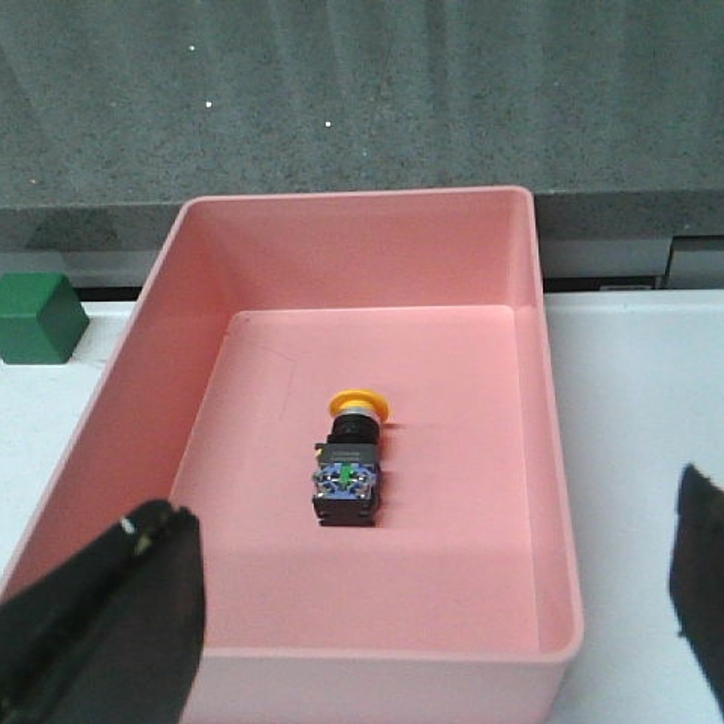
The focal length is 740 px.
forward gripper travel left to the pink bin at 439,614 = 21.6 cm
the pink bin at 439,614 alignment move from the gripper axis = right 0.8 cm, down 19.7 cm
